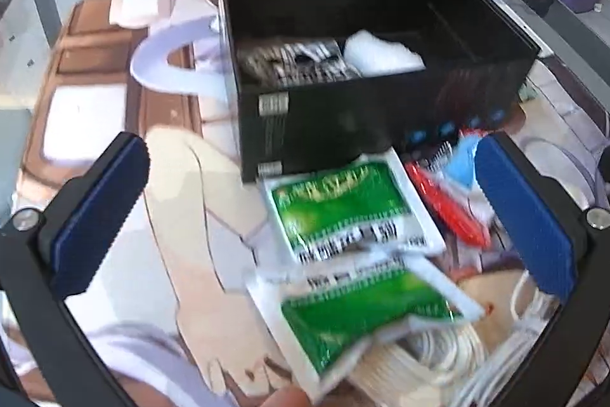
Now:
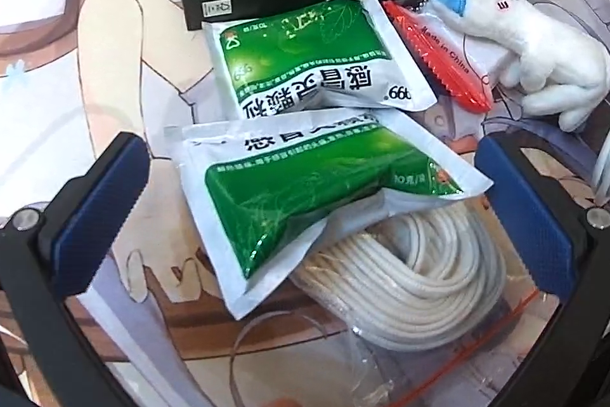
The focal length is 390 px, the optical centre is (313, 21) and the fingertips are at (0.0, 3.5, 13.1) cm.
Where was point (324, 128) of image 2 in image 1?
[365, 270]
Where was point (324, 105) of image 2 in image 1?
[361, 248]
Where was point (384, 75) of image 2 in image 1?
[406, 228]
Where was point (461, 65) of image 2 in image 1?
[466, 213]
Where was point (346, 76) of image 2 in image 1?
[377, 230]
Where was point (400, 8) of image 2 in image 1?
[418, 168]
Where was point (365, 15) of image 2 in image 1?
[390, 176]
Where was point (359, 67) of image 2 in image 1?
[387, 223]
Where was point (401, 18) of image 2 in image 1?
[419, 177]
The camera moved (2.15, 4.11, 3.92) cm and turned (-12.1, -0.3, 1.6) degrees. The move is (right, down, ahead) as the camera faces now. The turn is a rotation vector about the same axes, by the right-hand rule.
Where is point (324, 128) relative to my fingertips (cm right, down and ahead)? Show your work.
Same point in image 1: (365, 270)
Lens distortion: too large to triangulate
Depth: about 12.2 cm
Right of the camera = (x - centre x) * depth / focal length = (324 - 313) * 12.2 / 390 = 0.3 cm
Down from the camera = (y - centre y) * depth / focal length = (128 - 21) * 12.2 / 390 = 3.3 cm
From the fingertips = (right, down, depth) - fingertips = (0.3, 3.3, 12.2) - (0.0, 3.5, 13.1) = (0.3, -0.2, -0.9) cm
Between the fingers? yes
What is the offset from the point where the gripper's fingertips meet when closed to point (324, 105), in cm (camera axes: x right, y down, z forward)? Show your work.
Same point in image 1: (361, 248)
Lens distortion: too large to triangulate
Depth: about 14.5 cm
Right of the camera = (x - centre x) * depth / focal length = (324 - 313) * 14.5 / 390 = 0.4 cm
Down from the camera = (y - centre y) * depth / focal length = (105 - 21) * 14.5 / 390 = 3.1 cm
From the fingertips = (right, down, depth) - fingertips = (0.4, 3.1, 14.5) - (0.0, 3.5, 13.1) = (0.4, -0.4, 1.4) cm
Between the fingers? maybe
